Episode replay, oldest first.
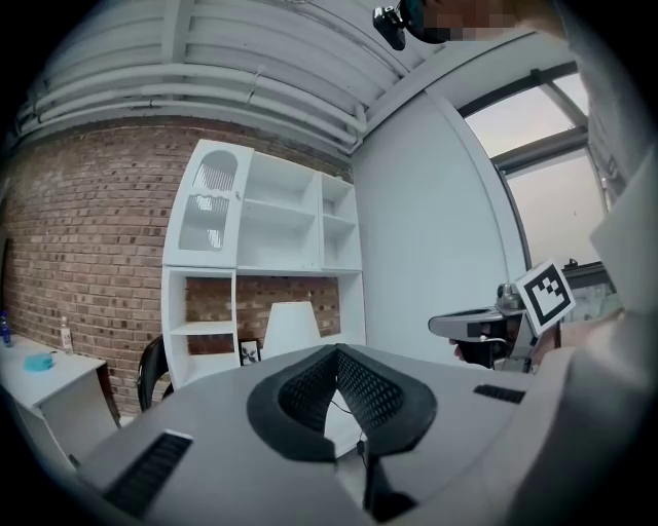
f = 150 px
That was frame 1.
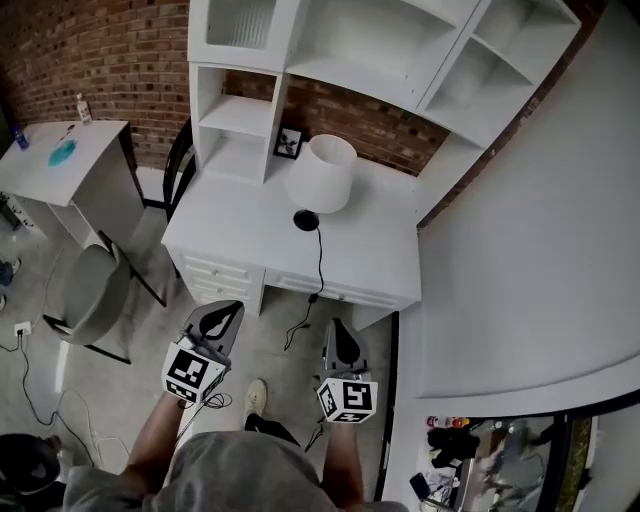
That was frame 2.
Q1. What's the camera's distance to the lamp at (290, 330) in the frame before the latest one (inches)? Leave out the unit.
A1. 19.0

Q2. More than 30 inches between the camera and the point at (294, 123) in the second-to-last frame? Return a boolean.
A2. True

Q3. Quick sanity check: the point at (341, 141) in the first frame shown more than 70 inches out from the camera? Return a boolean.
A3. False

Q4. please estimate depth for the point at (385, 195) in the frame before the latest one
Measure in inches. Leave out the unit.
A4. 47.0

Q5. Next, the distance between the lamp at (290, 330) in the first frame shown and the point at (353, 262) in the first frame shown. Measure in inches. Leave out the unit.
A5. 24.3

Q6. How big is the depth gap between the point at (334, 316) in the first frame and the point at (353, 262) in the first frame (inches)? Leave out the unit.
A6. 6.1

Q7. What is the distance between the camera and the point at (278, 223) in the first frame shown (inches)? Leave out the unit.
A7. 35.2

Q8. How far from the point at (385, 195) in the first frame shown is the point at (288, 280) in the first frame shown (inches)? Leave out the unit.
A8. 40.2

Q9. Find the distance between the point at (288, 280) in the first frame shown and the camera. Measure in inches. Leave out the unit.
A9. 39.2

